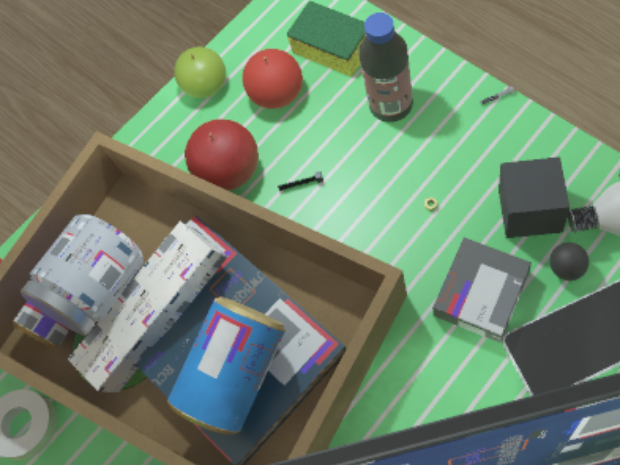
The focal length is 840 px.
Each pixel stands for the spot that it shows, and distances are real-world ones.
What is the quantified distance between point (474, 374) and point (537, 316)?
0.294 ft

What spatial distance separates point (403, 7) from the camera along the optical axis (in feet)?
6.66

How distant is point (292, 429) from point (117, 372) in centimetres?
18.4

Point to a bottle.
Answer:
(385,70)

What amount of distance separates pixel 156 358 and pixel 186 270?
0.10 meters

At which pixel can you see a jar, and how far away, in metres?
[82, 273], 0.820 metres

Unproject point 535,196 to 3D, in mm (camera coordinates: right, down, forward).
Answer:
(228, -36, 833)

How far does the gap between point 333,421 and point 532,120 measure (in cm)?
40.7

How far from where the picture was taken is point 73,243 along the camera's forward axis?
0.83 m

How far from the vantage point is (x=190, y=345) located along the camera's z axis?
34.41 inches

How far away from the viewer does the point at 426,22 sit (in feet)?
6.56

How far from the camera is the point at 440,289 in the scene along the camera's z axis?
0.85 m

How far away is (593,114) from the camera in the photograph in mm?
1829

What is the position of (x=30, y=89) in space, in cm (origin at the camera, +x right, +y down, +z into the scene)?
(-69.0, -35.7, 211.3)

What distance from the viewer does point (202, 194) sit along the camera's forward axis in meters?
0.90

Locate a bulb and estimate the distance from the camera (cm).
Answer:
[617,210], 82.7 cm

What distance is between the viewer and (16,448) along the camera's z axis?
87.2 cm
